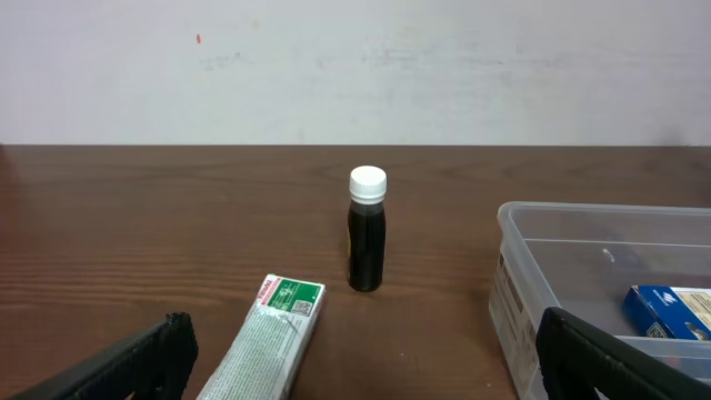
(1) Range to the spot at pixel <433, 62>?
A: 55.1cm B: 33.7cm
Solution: A
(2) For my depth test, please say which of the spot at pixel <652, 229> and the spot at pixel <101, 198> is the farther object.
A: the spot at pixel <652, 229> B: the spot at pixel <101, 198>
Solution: B
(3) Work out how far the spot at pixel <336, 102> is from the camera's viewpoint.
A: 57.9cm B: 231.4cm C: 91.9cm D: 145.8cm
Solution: A
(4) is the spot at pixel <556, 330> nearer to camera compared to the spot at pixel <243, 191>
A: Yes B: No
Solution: A
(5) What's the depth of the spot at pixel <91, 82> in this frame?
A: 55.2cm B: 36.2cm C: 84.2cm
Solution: A
